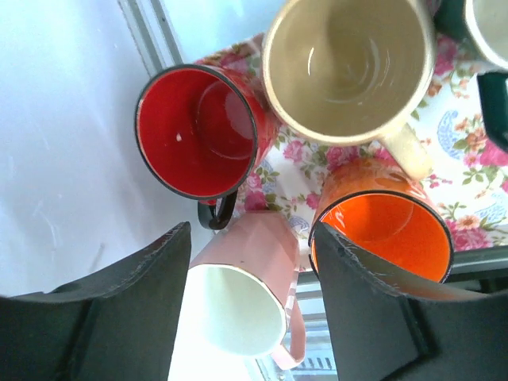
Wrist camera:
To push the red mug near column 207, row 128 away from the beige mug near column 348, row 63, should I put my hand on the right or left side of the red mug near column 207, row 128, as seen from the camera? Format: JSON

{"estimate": "right"}

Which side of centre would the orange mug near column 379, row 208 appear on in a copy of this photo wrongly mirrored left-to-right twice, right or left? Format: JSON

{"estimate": "right"}

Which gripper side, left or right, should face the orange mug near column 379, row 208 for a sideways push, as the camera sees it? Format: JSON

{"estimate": "right"}

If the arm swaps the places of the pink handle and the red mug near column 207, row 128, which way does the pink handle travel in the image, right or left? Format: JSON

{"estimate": "left"}

